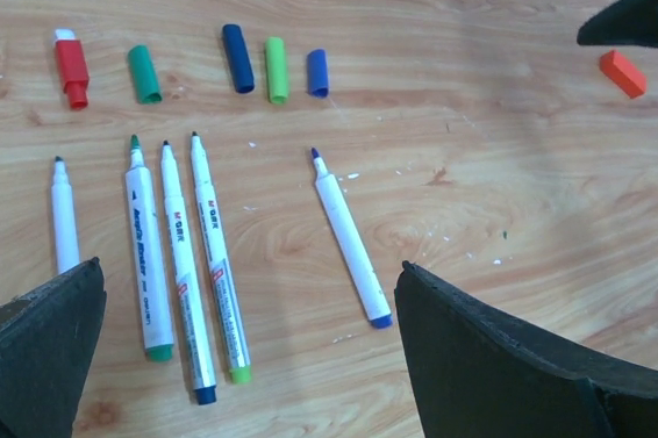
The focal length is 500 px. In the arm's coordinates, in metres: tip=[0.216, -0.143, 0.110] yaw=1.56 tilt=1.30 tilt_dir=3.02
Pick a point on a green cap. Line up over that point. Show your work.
Green cap: at (142, 65)
Spot straight below the gripper: (168, 324)
Offset right in the picture ≈ -0.026 m
Offset up in the picture ≈ 0.135 m
Picture right, in the arm's axes = (cos(yaw), sin(yaw)) = (cos(1.56), sin(1.56)) = (0.011, 1.000)
Picture up, in the arm's axes = (-sin(yaw), cos(yaw)) = (-1.000, 0.011)
Move = offset right * picture right + offset up * picture up = -0.026 * (0.011, 1.000) + 0.135 * (-1.000, 0.011) = (-0.135, -0.025) m
New position = tip + move = (0.216, -0.143) + (-0.135, -0.025) = (0.081, -0.168) m
Length of the move = sqrt((-0.135)^2 + (-0.025)^2) = 0.137 m
Lined up before the move (within 0.02 m)? 0.137 >= 0.02, so no
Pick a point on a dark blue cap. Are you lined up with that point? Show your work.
Dark blue cap: at (241, 71)
Spot straight below the gripper: (168, 324)
Offset right in the picture ≈ 0.030 m
Offset up in the picture ≈ 0.150 m
Picture right, in the arm's axes = (cos(yaw), sin(yaw)) = (cos(1.56), sin(1.56)) = (0.011, 1.000)
Picture up, in the arm's axes = (-sin(yaw), cos(yaw)) = (-1.000, 0.011)
Move = offset right * picture right + offset up * picture up = 0.030 * (0.011, 1.000) + 0.150 * (-1.000, 0.011) = (-0.150, 0.032) m
New position = tip + move = (0.216, -0.143) + (-0.150, 0.032) = (0.066, -0.111) m
Length of the move = sqrt((-0.150)^2 + 0.032^2) = 0.153 m
Lined up (within 0.02 m)? 0.153 >= 0.02, so no
